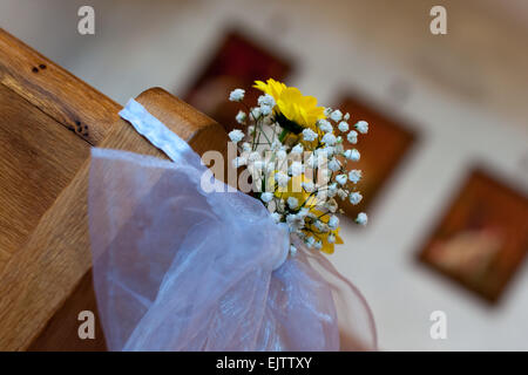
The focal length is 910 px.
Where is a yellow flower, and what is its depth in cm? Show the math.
Pixel: (292, 104)
Edge pixels: (255, 81), (316, 121)
Apparent span = √((316 − 255)² + (121 − 81)²) = 73 px
True span ≈ 5.9 cm
Distance from the camera = focal length × true span / apparent span = 910 × 5.9 / 73 = 73.5 cm
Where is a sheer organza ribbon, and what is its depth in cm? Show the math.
Pixel: (205, 263)
Edge pixels: (88, 192), (370, 349)
Apparent span = √((370 − 88)² + (349 − 192)²) = 323 px
True span ≈ 23.5 cm
Distance from the camera = focal length × true span / apparent span = 910 × 23.5 / 323 = 66.2 cm
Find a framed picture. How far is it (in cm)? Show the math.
Pixel: (374, 150)
Edge pixels: (367, 211), (377, 109)
Apparent span = √((377 − 367)² + (211 − 109)²) = 102 px
True span ≈ 30.6 cm
Distance from the camera = focal length × true span / apparent span = 910 × 30.6 / 102 = 273.0 cm
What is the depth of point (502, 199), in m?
2.686
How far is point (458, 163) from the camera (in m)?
2.711
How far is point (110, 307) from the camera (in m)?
0.642
